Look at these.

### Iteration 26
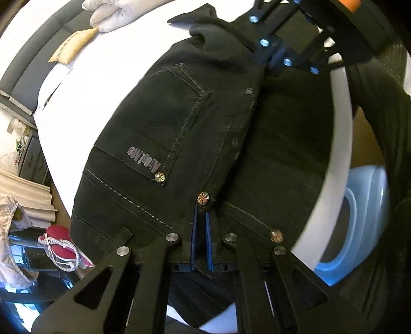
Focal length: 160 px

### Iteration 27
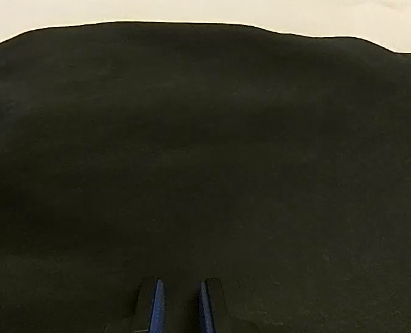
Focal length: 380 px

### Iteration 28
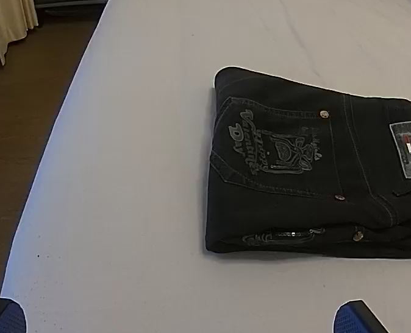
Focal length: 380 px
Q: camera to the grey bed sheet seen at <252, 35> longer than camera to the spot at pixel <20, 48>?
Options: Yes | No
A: No
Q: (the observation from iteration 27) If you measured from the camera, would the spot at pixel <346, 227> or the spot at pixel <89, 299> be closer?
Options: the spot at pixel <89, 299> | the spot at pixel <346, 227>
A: the spot at pixel <89, 299>
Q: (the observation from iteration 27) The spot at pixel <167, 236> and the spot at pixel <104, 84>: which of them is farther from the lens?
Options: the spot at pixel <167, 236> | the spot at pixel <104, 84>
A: the spot at pixel <104, 84>
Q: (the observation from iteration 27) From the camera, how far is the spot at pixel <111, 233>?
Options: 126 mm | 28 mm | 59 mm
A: 126 mm
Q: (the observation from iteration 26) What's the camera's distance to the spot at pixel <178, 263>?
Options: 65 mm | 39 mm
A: 65 mm
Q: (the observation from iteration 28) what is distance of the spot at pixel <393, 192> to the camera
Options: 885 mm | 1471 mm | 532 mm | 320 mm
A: 320 mm
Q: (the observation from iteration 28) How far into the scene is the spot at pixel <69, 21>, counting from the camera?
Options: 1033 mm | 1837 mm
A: 1837 mm
